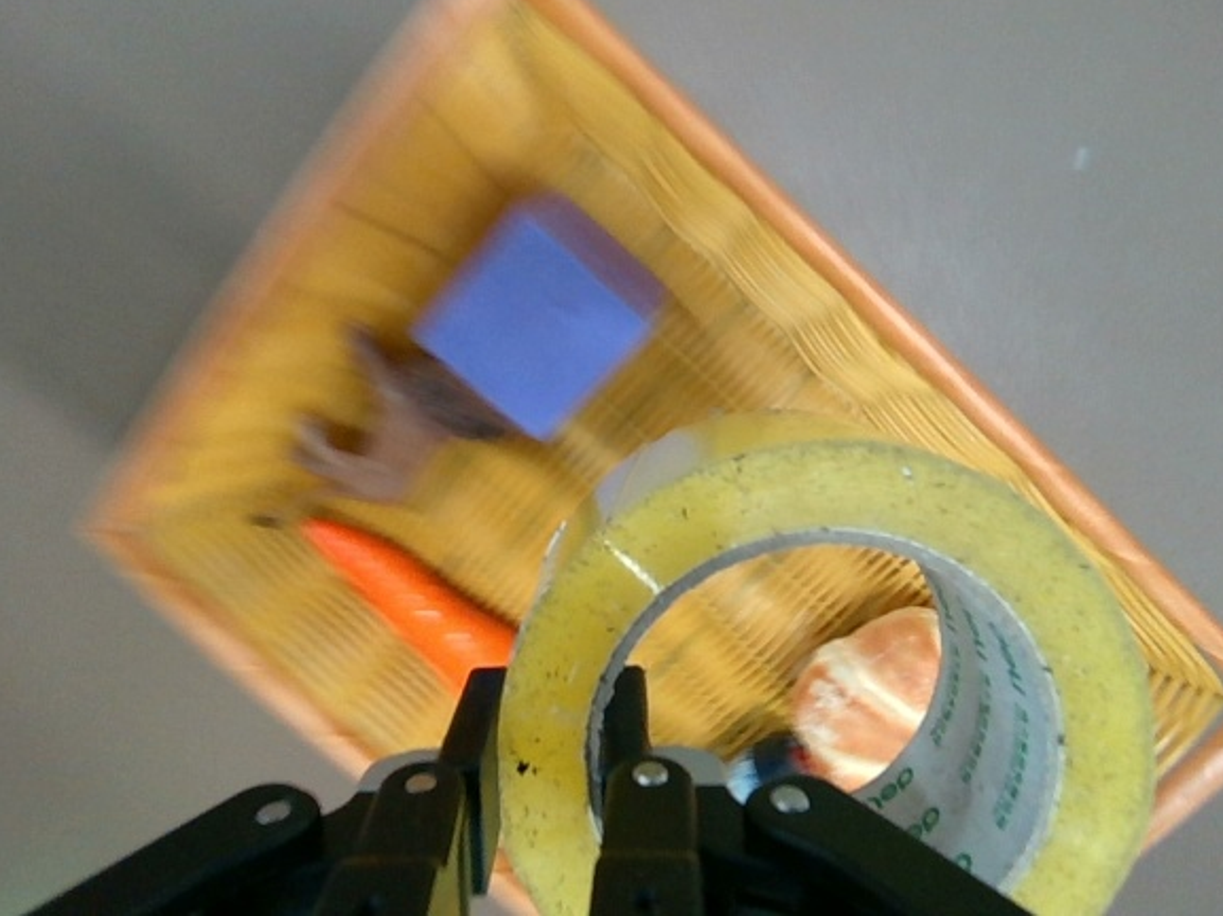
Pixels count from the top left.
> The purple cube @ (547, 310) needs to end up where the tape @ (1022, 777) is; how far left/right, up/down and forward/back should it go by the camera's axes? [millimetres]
95 to the right / 100 down / 137 back
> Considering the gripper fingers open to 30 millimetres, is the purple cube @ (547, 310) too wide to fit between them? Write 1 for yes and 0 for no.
1
